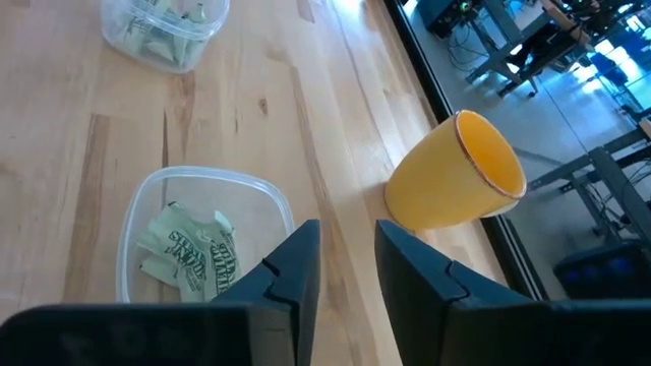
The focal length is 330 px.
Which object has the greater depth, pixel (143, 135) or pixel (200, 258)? pixel (143, 135)
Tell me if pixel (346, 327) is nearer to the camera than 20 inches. yes
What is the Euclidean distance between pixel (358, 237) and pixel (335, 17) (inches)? 13.0 inches
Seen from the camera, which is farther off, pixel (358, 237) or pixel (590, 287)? pixel (590, 287)
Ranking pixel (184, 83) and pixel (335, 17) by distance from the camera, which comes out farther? pixel (335, 17)
